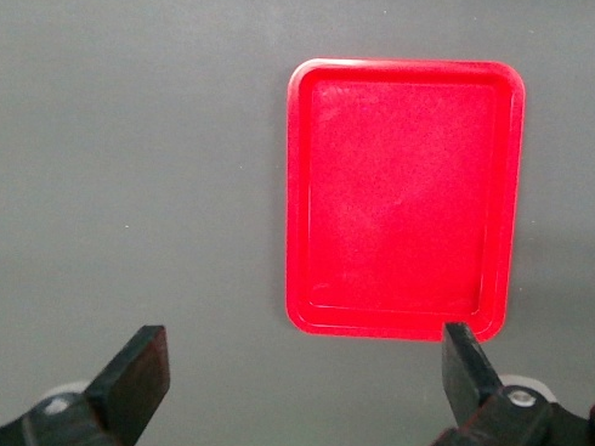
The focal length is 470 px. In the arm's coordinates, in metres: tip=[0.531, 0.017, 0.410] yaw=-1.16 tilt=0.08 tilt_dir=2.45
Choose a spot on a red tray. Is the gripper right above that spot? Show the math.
Red tray: at (406, 197)
Going straight down, the gripper lands at: (353, 184)
Gap right in the image ≈ 0.063 m
Gap up in the image ≈ -0.016 m
Image right, in the arm's axes = (cos(yaw), sin(yaw)) = (cos(-1.16), sin(-1.16)) = (0.399, -0.917)
Image up, in the arm's axes = (-sin(yaw), cos(yaw)) = (0.917, 0.399)
Move = gap right × image right + gap up × image up = 0.063 × (0.399, -0.917) + (-0.016) × (0.917, 0.399) = (0.010, -0.064) m
Target = tip + move = (0.531, 0.017) + (0.010, -0.064) = (0.541, -0.047) m
Distance to move = √(0.010² + (-0.064)²) = 0.065 m
Lined up (within 0.02 m)? 0.065 ≥ 0.02, so no
